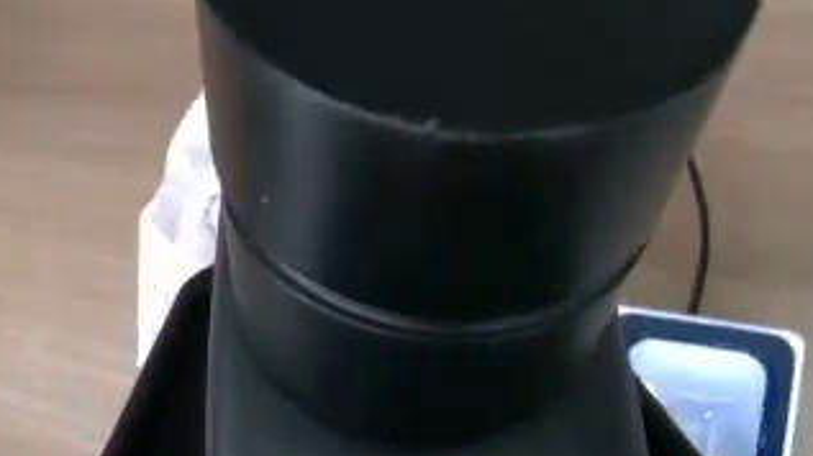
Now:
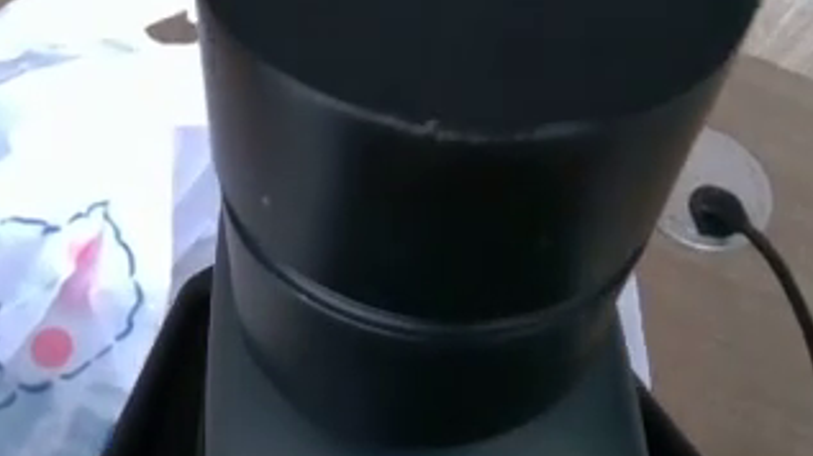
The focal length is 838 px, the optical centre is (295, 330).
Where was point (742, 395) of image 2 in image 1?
[679, 205]
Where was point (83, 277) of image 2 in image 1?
hidden
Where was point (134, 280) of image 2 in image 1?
hidden
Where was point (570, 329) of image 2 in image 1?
on the gripper
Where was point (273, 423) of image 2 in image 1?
on the gripper
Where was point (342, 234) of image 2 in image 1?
on the gripper
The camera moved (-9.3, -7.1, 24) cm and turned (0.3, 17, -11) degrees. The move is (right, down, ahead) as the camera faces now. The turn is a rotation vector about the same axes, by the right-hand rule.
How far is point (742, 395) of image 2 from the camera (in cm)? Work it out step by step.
Same point in image 1: (679, 205)
Lens distortion: small
With the camera's turn undone = (679, 205) rotated by (-0.3, -17, 11) degrees = (423, 266)
Parallax in x = 423 − 742 = -319 px
Pixels from centre = 423 − 295 = 128 px
Depth = (focal length × move right − pixels from centre × move ahead) ÷ parallax = (838 × (-9.3) − 128 × 24) ÷ (-319) = (-7793.4 − 3072) ÷ (-319) = -10865.4 ÷ (-319) = 34.1 cm
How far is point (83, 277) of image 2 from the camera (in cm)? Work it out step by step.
Same point in image 1: hidden, so can't triangulate
Estimated depth ≈ 28.1 cm
